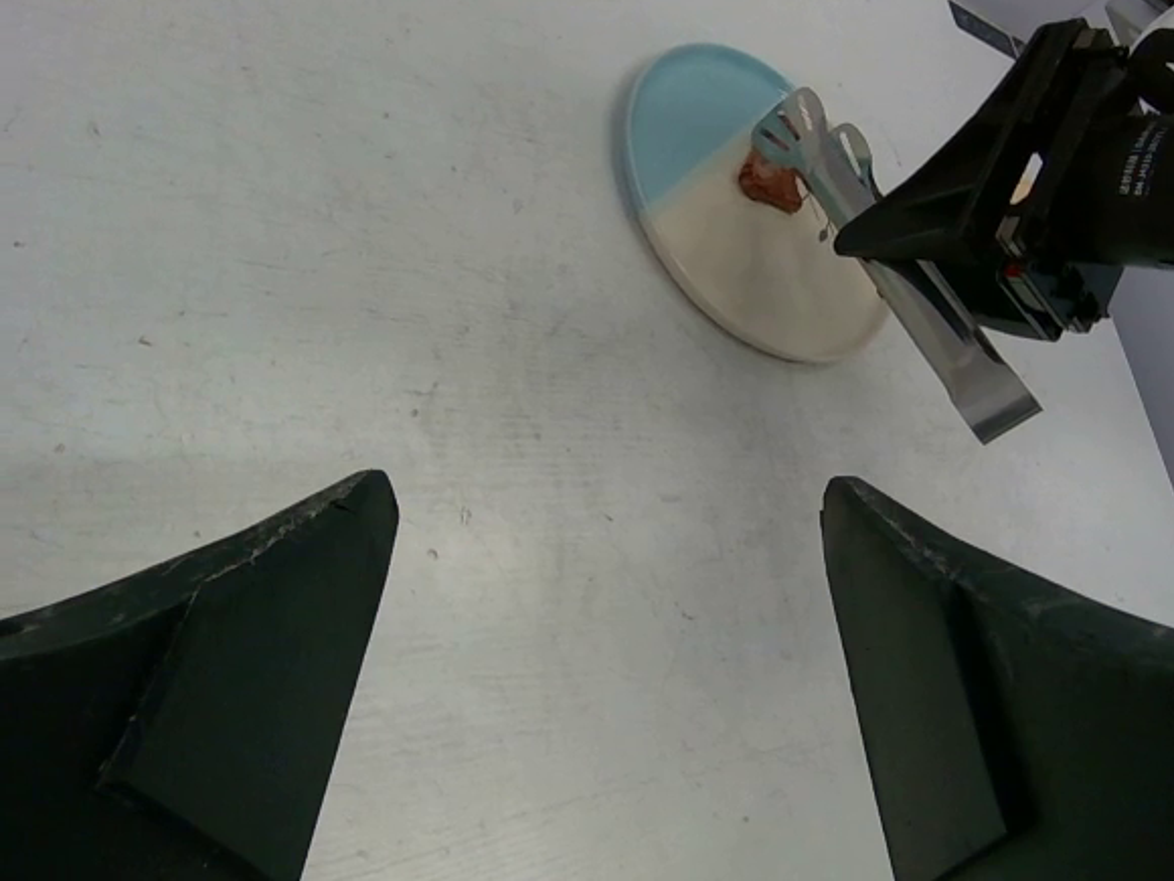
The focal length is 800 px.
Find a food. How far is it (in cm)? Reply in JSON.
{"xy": [766, 183], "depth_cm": 46.1}
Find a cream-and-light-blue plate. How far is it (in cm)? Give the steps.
Pixel: (753, 264)
Edge pixels: (672, 50), (803, 362)
Size in pixels = sqrt((803 - 672)^2 + (362 - 50)^2) = 338 px
True size ≈ 19.9 cm
Distance = focal length * true size / size in pixels = 800 * 19.9 / 338 = 47.1 cm
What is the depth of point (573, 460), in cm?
34.7
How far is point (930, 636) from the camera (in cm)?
9.3
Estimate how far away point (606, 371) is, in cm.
37.3
